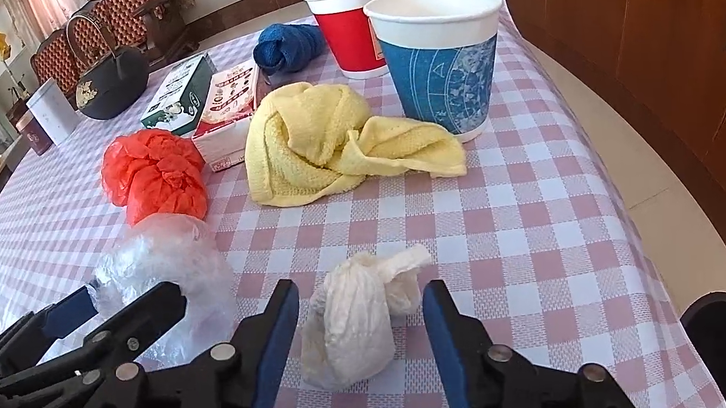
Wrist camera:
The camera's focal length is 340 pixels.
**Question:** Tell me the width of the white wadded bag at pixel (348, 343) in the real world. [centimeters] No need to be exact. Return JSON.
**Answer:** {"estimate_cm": 3}

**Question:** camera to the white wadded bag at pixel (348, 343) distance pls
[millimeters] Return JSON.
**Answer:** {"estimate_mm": 104}

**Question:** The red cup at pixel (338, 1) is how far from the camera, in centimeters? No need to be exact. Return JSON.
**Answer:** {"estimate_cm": 21}

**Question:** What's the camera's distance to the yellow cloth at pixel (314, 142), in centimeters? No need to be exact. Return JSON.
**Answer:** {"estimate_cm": 16}

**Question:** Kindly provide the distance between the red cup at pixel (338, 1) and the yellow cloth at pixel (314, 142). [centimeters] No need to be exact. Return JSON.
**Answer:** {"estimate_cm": 12}

